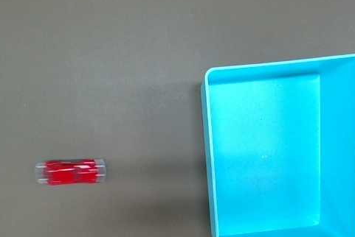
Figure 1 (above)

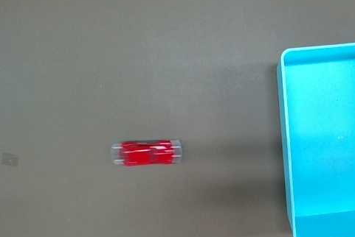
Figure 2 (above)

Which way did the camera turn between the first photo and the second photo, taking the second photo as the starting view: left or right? right
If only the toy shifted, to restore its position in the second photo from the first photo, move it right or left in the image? right
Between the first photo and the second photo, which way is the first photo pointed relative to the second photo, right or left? right
